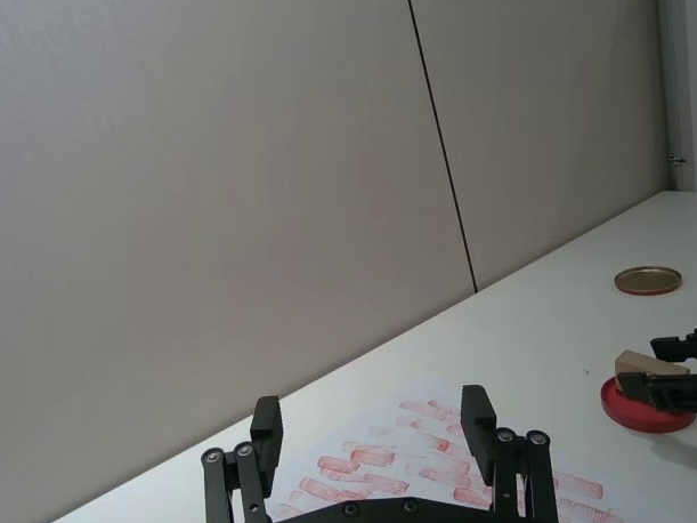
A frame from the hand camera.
Quick one: depth of the point at (311, 391)?
(A) 0.912 metres (B) 0.495 metres
B
Find which of the point at (635, 282) and the point at (177, 485) lies farther from the camera.
(A) the point at (635, 282) (B) the point at (177, 485)
A
What is the depth value of the point at (54, 244)?
(A) 0.224 metres (B) 0.387 metres
B
Checking: how far is the point at (693, 216) from my camera right now?
(A) 0.659 metres (B) 0.439 metres
A
The point at (177, 485) from the point at (219, 104), distance?
(A) 0.358 metres (B) 0.717 metres
A
I'd like the distance from the camera to the point at (219, 104).
(A) 3.241 metres (B) 1.654 metres (C) 0.844 metres (D) 0.431 metres
D
Distance of the point at (478, 298) from the lens?
(A) 0.276 metres (B) 0.060 metres (C) 0.591 metres (D) 0.129 metres
C
